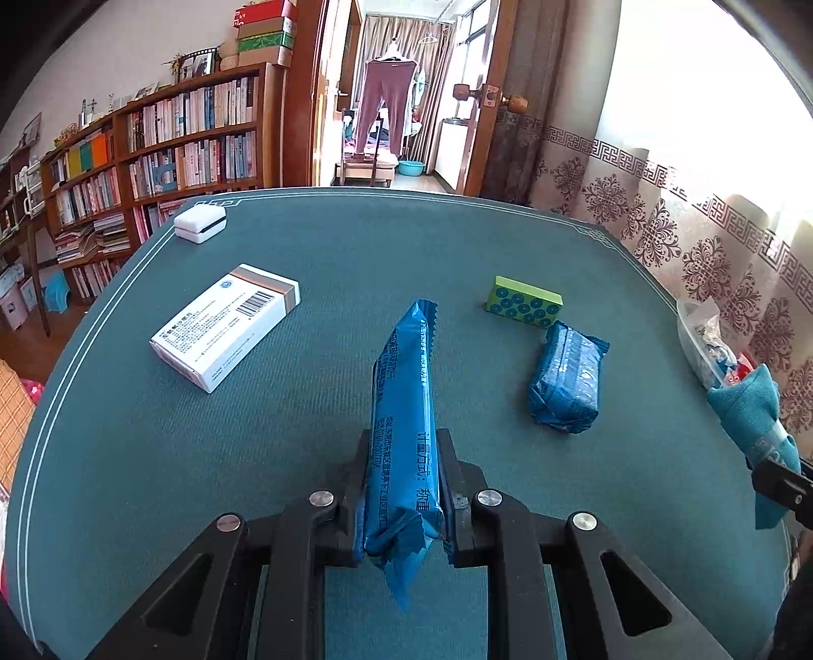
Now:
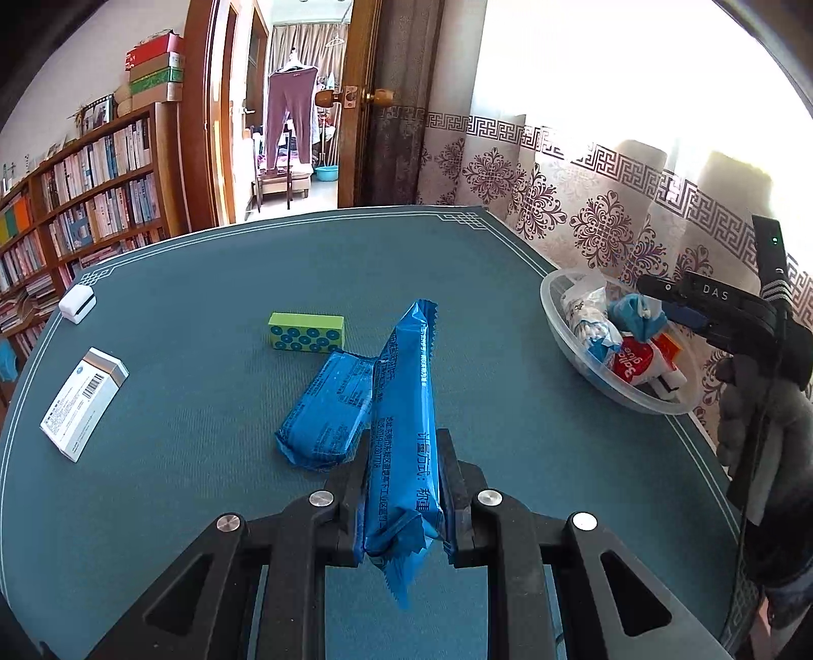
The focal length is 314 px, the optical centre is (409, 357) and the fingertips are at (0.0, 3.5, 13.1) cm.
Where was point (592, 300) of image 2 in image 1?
[711, 326]
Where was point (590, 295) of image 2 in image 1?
[709, 322]
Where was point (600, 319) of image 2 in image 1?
[720, 343]
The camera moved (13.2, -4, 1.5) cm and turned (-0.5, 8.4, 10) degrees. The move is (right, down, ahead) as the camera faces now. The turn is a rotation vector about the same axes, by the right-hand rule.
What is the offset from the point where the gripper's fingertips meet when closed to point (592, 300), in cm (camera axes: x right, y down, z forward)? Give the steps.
Match in image 1: (711, 326)
Lens distortion: too large to triangulate
Depth ≈ 28.0 cm
Right of the camera ≈ 18.8 cm
Down from the camera ≈ -5.9 cm
From the fingertips = (right, down, depth) - fingertips = (18.8, -5.9, 28.0) - (0.0, 3.5, 13.1) = (18.8, -9.4, 14.9) cm
If I closed now, would that point be between the fingertips? no
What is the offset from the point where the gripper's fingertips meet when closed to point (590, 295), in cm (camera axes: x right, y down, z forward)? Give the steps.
Match in image 1: (709, 322)
Lens distortion: too large to triangulate
Depth ≈ 28.4 cm
Right of the camera ≈ 19.0 cm
Down from the camera ≈ -6.4 cm
From the fingertips = (right, down, depth) - fingertips = (19.0, -6.4, 28.4) - (0.0, 3.5, 13.1) = (19.0, -9.9, 15.3) cm
If I closed now, would that point be between the fingertips? no
